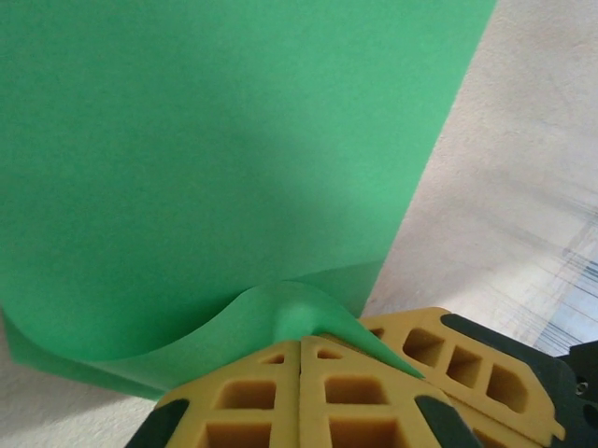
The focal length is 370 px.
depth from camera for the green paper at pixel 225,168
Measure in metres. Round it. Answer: 0.07 metres
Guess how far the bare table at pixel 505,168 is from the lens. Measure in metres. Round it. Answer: 0.15 metres
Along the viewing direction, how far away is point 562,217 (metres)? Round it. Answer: 0.26 metres
